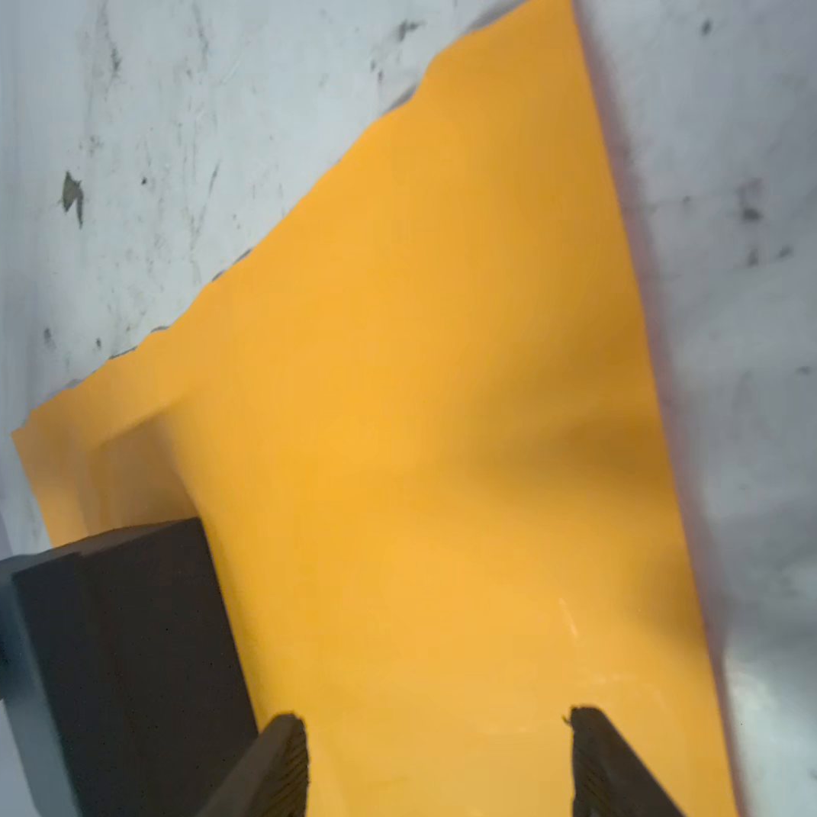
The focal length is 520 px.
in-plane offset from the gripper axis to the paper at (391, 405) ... 10 millimetres left; 30 millimetres up
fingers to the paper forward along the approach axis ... 75 millimetres
